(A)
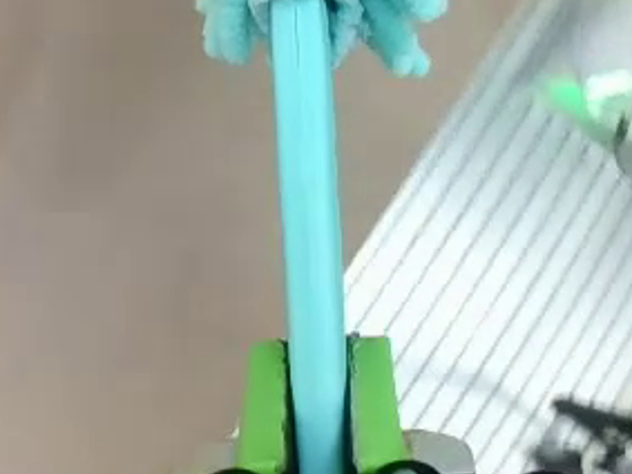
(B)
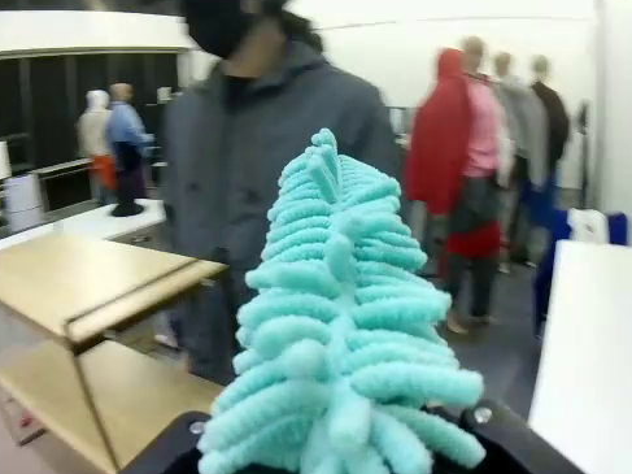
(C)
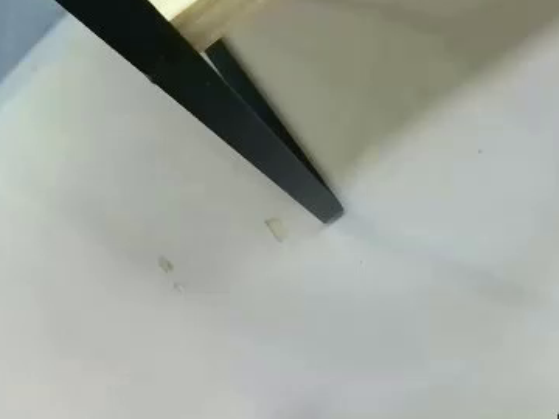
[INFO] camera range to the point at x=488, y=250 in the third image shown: 22.9 cm.
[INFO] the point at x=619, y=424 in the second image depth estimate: 62.6 cm.
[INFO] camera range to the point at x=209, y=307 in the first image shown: 70.7 cm.
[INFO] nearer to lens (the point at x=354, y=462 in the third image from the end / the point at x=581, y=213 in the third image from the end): The point at x=354, y=462 in the third image from the end.
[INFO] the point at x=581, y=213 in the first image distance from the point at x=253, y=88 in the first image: 45.8 cm.
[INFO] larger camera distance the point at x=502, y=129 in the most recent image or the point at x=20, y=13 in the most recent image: The point at x=20, y=13 in the most recent image.
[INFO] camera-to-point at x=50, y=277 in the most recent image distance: 30.0 cm.
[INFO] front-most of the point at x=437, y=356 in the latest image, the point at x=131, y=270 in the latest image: The point at x=437, y=356 in the latest image.
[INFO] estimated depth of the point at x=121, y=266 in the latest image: 28.6 cm.
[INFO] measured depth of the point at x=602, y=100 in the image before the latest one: 285.1 cm.
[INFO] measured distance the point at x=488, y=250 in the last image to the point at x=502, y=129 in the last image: 5.6 cm.
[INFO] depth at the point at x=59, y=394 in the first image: 67.6 cm.
